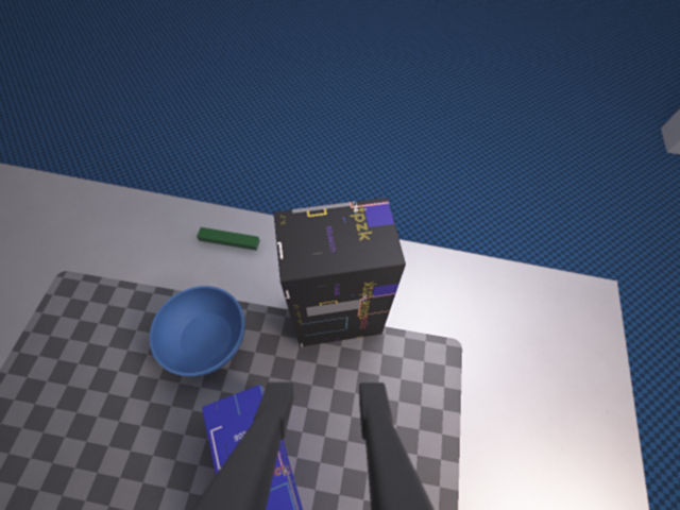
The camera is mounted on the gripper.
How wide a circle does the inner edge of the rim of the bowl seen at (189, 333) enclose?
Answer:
12.4 centimeters
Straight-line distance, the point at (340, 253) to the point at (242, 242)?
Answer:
30.7 centimeters
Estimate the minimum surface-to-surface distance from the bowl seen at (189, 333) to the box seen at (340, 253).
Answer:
7.1 centimeters
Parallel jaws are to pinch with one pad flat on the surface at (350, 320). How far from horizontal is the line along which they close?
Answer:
0 degrees
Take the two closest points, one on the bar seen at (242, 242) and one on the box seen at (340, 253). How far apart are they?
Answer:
10.7 centimeters
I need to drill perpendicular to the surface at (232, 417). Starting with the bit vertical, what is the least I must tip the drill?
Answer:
0 degrees
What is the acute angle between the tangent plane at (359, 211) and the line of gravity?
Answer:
90 degrees
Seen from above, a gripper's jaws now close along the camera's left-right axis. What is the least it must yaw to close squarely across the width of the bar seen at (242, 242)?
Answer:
80 degrees
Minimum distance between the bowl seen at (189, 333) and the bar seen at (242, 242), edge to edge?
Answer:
10.0 centimeters
